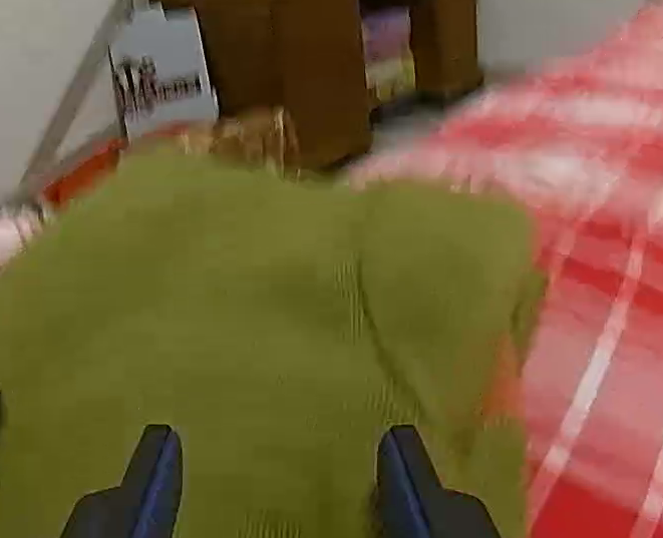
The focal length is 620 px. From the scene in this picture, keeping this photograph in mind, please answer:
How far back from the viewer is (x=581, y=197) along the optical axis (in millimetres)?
315

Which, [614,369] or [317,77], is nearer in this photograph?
[614,369]

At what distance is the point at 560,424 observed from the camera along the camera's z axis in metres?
0.191

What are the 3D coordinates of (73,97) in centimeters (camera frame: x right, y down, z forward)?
(-71.7, -48.9, 158.4)

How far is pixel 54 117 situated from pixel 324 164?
769mm

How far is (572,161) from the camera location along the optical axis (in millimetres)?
361

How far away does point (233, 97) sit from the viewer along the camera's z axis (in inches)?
65.11

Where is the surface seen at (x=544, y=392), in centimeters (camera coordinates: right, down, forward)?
(7.4, 4.2, 20.2)

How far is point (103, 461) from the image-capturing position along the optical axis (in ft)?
0.454

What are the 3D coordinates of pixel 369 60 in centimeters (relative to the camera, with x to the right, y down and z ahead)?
(12.4, -63.6, 181.5)

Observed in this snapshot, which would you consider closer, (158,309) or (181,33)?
(158,309)

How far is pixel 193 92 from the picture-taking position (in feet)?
5.421

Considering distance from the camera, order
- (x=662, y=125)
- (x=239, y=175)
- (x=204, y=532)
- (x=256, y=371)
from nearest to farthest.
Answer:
1. (x=204, y=532)
2. (x=256, y=371)
3. (x=239, y=175)
4. (x=662, y=125)

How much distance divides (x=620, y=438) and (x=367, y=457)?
0.103 metres

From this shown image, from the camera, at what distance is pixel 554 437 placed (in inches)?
7.42

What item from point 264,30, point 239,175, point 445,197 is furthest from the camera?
point 264,30

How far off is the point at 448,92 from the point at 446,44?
18.0 centimetres

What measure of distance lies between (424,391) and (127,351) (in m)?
0.085

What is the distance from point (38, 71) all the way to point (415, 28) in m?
1.254

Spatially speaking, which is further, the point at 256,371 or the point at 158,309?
the point at 158,309

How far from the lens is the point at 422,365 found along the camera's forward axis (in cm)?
15.2

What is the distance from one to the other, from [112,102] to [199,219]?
1652mm

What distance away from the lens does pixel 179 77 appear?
163.7cm
